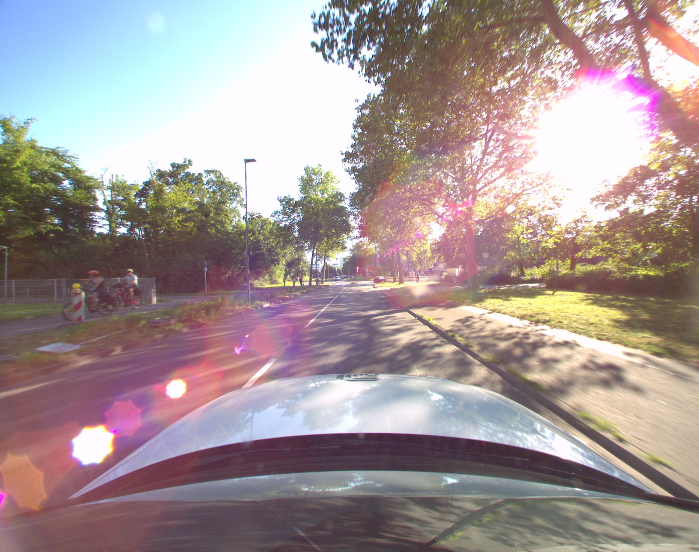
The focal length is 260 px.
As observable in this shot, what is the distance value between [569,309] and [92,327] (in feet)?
46.9

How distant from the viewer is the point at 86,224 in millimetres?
28365

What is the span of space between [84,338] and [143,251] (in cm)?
3109

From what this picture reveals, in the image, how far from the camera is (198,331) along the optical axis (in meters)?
7.48

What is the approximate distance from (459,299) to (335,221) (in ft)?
78.9

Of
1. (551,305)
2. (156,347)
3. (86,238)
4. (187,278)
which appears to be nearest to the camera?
(156,347)

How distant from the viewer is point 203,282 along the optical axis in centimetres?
2585

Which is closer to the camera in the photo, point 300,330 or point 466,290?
point 300,330

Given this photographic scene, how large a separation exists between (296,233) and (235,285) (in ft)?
35.3

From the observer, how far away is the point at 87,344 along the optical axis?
541cm

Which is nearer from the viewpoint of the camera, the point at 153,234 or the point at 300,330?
the point at 300,330

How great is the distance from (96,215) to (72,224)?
7.41 feet

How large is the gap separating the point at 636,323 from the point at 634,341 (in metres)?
2.11

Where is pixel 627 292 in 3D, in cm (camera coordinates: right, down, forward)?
(1579, 101, 1515)

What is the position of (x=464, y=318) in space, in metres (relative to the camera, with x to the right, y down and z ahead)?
(3.64, 1.45, 8.67)

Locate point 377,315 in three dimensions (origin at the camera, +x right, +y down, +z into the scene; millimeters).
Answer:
(906, 1559, 10131)

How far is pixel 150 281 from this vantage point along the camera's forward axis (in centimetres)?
1575

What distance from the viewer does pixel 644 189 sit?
17.0m

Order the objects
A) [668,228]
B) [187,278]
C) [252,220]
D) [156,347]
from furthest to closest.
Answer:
[252,220] → [187,278] → [668,228] → [156,347]

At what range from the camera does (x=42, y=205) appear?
84.7 ft

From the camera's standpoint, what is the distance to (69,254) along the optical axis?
25218 mm

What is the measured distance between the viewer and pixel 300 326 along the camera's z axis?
305 inches

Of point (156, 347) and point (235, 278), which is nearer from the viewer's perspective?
point (156, 347)
